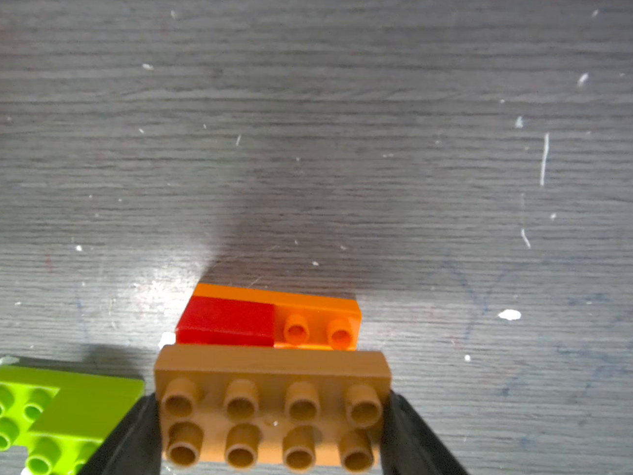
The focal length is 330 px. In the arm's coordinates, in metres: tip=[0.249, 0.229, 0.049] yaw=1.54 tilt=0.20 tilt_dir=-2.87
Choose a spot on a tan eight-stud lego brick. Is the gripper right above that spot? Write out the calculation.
Tan eight-stud lego brick: at (271, 411)
Where the gripper would land: (283, 411)
Gap right in the picture ≈ -0.003 m
Gap up in the picture ≈ 0.006 m
Picture right, in the arm's axes = (cos(yaw), sin(yaw)) = (cos(1.54), sin(1.54)) = (0.031, 1.000)
Picture up, in the arm's axes = (-sin(yaw), cos(yaw)) = (-1.000, 0.031)
Move = gap right * picture right + gap up * picture up = -0.003 * (0.031, 1.000) + 0.006 * (-1.000, 0.031) = (-0.006, -0.003) m
Target = tip + move = (0.249, 0.229) + (-0.006, -0.003) = (0.243, 0.226) m
Length of the move = sqrt((-0.006)^2 + (-0.003)^2) = 0.007 m
Lined up (within 0.02 m)? 0.007 < 0.02, so yes
